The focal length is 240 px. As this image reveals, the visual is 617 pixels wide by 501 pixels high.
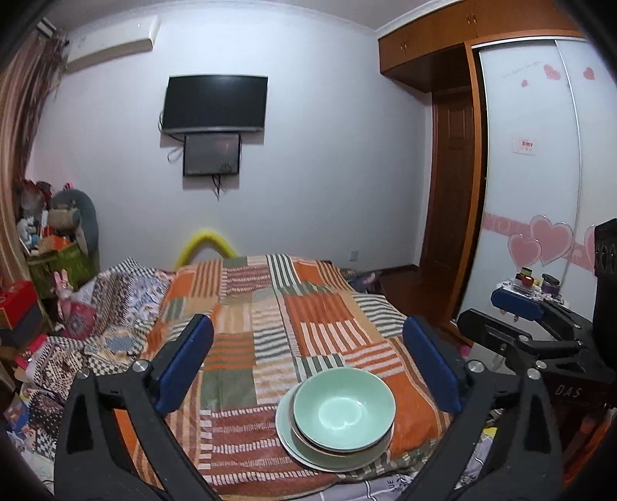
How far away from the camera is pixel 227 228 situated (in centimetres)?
167.6

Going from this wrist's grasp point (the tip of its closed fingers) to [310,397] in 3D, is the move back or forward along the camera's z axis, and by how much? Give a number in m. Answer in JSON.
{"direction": "forward", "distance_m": 0.180}

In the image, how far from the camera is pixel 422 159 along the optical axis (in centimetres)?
220.7

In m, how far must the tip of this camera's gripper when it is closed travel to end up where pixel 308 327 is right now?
0.450

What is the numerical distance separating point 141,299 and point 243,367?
65.9cm

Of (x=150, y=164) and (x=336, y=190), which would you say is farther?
(x=336, y=190)

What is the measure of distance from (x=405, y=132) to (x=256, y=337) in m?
2.309

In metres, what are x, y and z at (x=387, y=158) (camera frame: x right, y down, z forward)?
(0.739, -0.856, 2.033)

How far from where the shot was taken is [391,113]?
1911mm

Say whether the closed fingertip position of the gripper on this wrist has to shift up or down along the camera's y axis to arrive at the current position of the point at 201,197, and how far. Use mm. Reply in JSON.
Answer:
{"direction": "up", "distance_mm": 399}

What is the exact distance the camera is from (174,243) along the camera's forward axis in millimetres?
1546

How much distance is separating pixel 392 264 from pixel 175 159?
2258 millimetres

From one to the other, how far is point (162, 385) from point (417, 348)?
111 millimetres

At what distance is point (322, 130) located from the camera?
172.7 cm

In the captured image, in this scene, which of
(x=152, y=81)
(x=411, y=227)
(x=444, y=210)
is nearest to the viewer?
(x=152, y=81)

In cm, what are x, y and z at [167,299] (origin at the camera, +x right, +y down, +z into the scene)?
(-53.1, 18.9, 76.4)

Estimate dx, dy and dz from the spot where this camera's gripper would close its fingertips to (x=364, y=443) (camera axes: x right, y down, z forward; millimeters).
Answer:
(71, 214, 89)

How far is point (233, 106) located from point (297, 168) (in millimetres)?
680

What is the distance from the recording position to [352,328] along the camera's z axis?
22.21 inches

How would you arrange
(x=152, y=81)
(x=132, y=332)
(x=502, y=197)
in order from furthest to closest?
1. (x=152, y=81)
2. (x=502, y=197)
3. (x=132, y=332)

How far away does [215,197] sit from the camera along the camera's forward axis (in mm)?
1579

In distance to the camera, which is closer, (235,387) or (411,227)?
(235,387)

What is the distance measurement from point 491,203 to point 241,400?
151.6 centimetres

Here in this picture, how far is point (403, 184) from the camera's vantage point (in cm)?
218.9

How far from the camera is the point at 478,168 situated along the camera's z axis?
42.76 inches

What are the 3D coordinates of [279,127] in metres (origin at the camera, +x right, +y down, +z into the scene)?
(-0.223, -0.906, 1.598)
